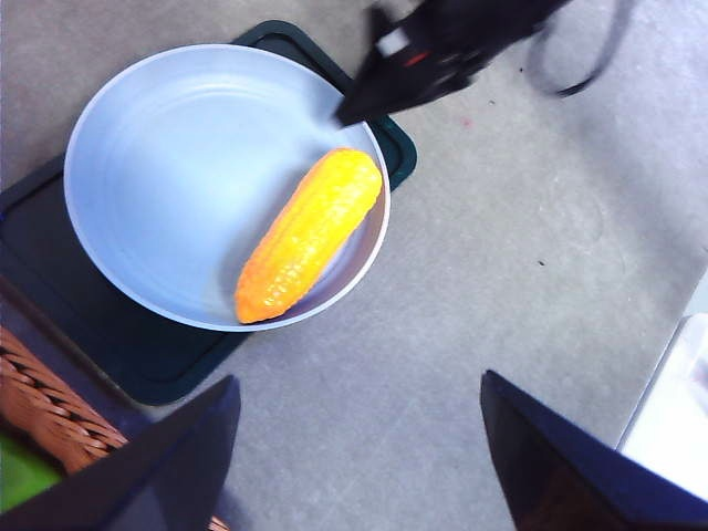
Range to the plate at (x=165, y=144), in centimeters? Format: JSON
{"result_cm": 34.7}
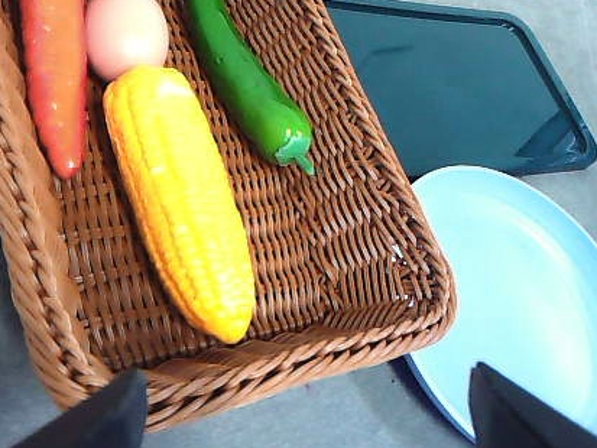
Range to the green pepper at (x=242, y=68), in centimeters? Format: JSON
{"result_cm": 37.0}
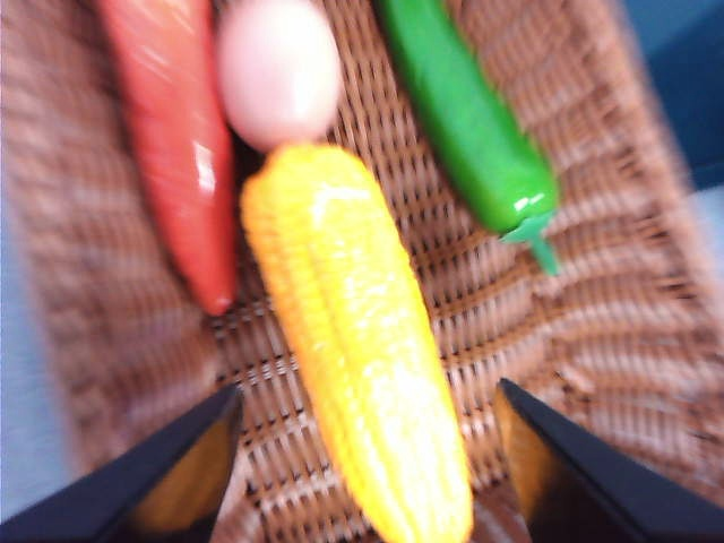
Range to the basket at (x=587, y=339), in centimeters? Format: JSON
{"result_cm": 20.1}
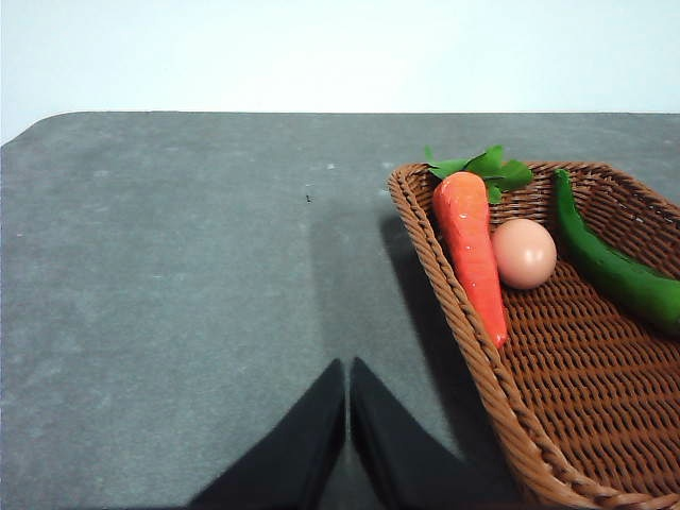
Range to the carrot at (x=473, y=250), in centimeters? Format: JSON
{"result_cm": 31.8}
